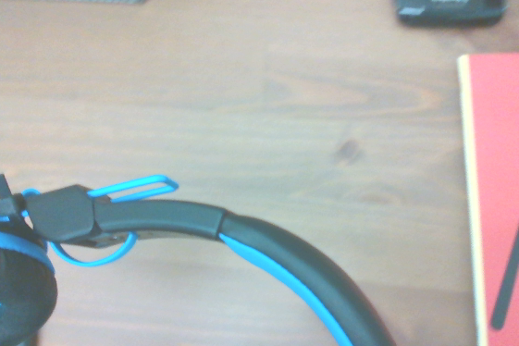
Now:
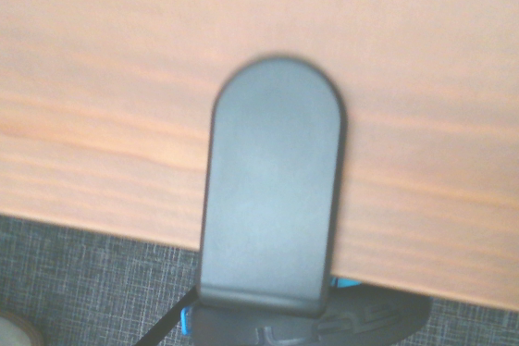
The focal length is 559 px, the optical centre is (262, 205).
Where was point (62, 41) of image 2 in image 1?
out of view
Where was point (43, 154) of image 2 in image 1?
out of view
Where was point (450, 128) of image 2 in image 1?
out of view
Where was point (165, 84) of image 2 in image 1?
out of view
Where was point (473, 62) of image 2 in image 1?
[68, 317]
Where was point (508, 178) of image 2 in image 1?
out of view
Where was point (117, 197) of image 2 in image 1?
out of view
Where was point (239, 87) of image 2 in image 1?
out of view
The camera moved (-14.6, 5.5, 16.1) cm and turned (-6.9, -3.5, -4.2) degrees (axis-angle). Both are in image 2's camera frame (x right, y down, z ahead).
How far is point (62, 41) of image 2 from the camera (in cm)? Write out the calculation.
Match in image 1: out of view, so can't triangulate
Depth by eye ≈ 17.6 cm
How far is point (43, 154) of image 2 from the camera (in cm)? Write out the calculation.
Match in image 1: out of view, so can't triangulate
Depth by eye ≈ 17.8 cm
